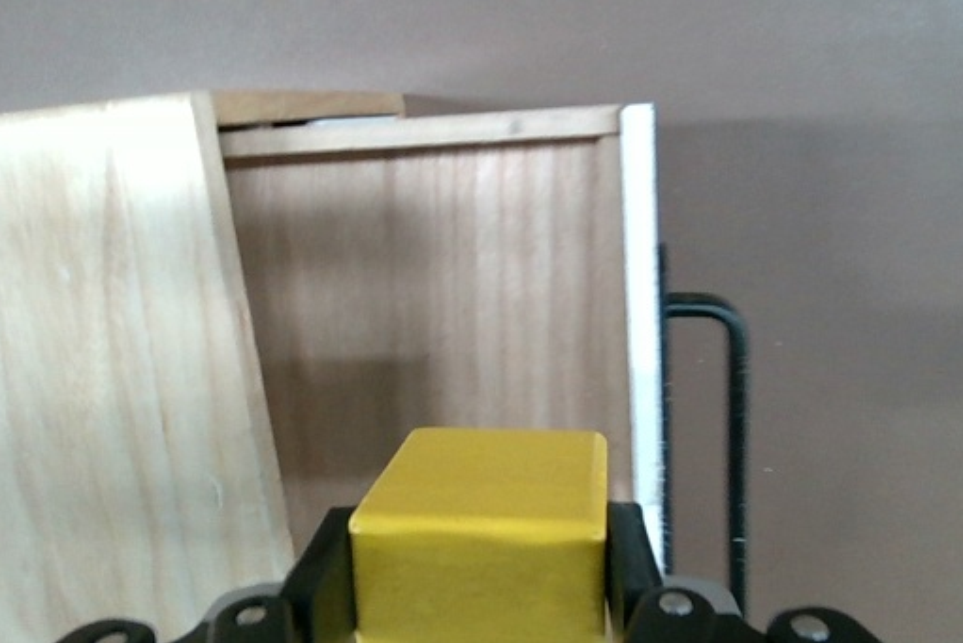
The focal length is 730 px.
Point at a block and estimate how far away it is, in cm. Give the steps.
Position in the image: (477, 532)
Edge pixels: (355, 575), (602, 575)
Size in pixels = 602 - 355 = 247 px
Real size ≈ 4.9 cm
Depth = focal length × real size / size in pixels = 730 × 4.9 / 247 = 14.5 cm
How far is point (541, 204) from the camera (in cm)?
29.9
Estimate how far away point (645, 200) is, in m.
0.233
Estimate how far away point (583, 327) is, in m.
0.306
